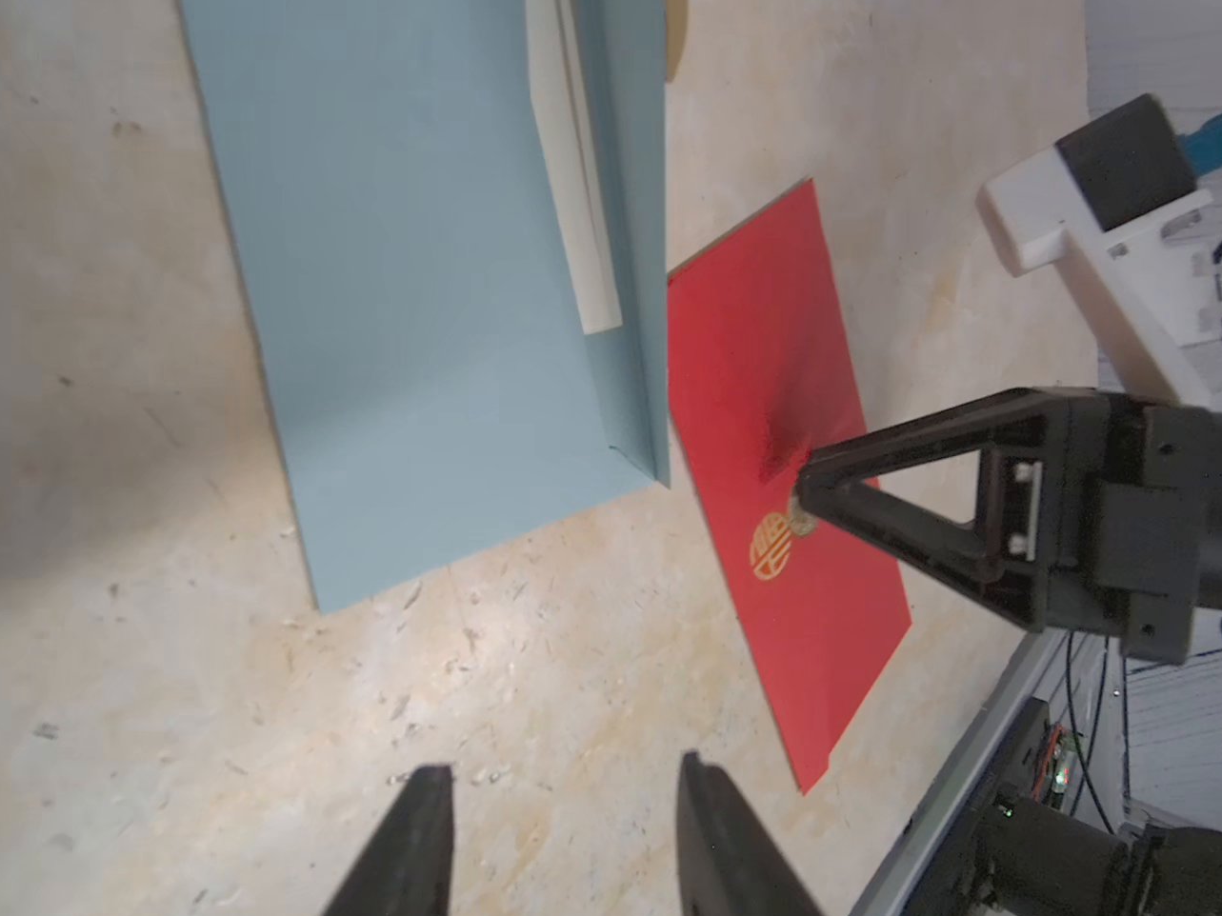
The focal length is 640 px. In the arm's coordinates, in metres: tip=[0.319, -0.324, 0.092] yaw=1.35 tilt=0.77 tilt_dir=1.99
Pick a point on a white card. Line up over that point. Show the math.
White card: pixel (564, 113)
Spot straight below the gripper: (360, 636)
Error right in the picture ≈ 0.057 m
Error up in the picture ≈ 0.128 m
Picture right, in the arm's axes = (cos(yaw), sin(yaw)) = (cos(1.35), sin(1.35)) = (0.219, 0.976)
Picture up, in the arm's axes = (-sin(yaw), cos(yaw)) = (-0.976, 0.219)
Move = error right × picture right + error up × picture up = 0.057 × (0.219, 0.976) + 0.128 × (-0.976, 0.219) = (-0.112, 0.084) m
New position = tip + move = (0.319, -0.324) + (-0.112, 0.084) = (0.207, -0.240) m
Distance to move = √((-0.112)² + 0.084²) = 0.140 m
Lined up before moving (within 0.02 m)? 0.140 ≥ 0.02, so no
